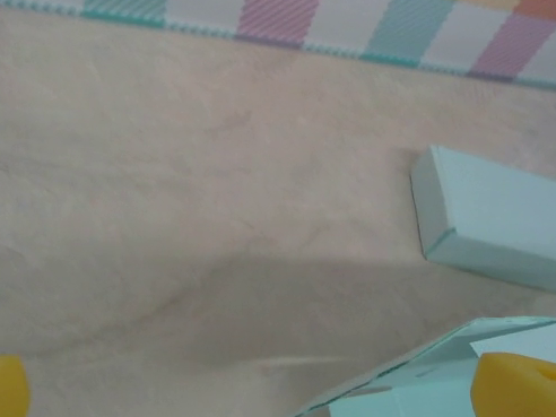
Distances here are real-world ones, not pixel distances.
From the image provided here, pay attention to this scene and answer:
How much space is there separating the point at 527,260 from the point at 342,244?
0.15 meters

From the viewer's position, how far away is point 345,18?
550 mm

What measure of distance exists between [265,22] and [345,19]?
0.330 feet

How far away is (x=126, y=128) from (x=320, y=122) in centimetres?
19.5

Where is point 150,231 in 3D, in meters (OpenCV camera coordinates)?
(-0.093, 0.017, 0.318)

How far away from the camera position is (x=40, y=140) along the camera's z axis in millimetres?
335

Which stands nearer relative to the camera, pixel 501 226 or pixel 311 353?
pixel 311 353

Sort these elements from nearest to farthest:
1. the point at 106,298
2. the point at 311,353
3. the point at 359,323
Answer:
the point at 106,298
the point at 311,353
the point at 359,323

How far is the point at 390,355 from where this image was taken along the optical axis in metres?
0.32

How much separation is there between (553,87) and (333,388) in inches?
26.19

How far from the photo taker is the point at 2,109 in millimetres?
343

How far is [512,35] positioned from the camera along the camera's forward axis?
62.6 centimetres

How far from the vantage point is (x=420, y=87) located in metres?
0.57

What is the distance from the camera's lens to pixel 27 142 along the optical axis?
1.083ft

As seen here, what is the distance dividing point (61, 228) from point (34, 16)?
0.849 feet

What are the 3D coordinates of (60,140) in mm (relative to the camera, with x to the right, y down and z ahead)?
(-173, -54, 341)

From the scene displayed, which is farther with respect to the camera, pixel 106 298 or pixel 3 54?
pixel 3 54

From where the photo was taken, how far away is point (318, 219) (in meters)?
0.38

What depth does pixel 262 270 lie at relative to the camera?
0.33m

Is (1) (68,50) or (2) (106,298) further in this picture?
(1) (68,50)

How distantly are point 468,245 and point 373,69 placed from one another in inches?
10.97

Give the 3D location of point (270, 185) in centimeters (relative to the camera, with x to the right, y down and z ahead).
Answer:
(-0.7, -1.9, 38.3)

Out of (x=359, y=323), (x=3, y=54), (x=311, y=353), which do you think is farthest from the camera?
(x=3, y=54)
